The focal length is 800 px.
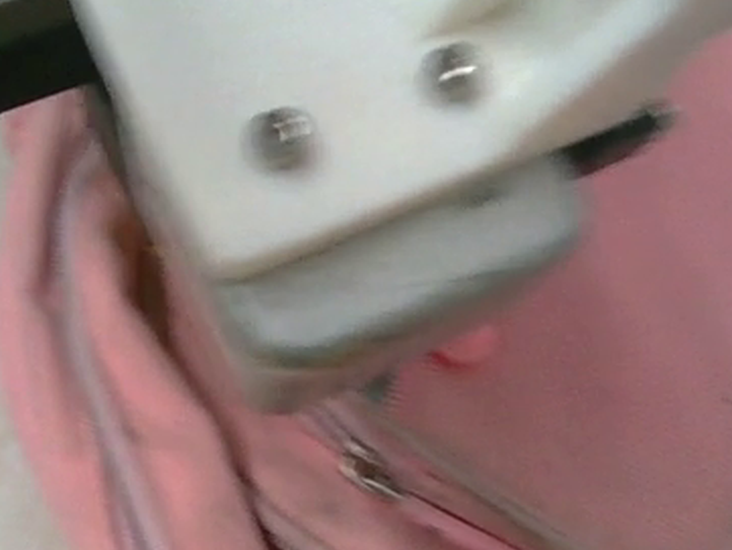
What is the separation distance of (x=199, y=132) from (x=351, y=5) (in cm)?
2.2

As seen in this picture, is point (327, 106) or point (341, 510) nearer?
point (327, 106)

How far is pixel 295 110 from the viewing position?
81 mm

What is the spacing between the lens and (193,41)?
85 millimetres

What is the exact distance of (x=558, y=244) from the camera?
8.4 cm

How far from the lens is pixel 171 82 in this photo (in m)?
0.083

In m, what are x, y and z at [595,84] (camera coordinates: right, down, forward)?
(0.022, -0.019, 0.081)

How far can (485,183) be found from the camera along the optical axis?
0.085 meters

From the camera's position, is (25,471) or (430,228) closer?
(430,228)

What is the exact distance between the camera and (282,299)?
81 mm

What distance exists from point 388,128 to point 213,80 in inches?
0.75

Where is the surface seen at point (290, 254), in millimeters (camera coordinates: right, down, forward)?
(-8, -2, 80)

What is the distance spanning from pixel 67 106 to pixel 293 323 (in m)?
0.163

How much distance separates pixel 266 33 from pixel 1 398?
0.161 meters

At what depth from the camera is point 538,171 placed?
86 mm

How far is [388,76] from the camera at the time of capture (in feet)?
0.276

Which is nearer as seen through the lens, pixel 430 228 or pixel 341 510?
pixel 430 228
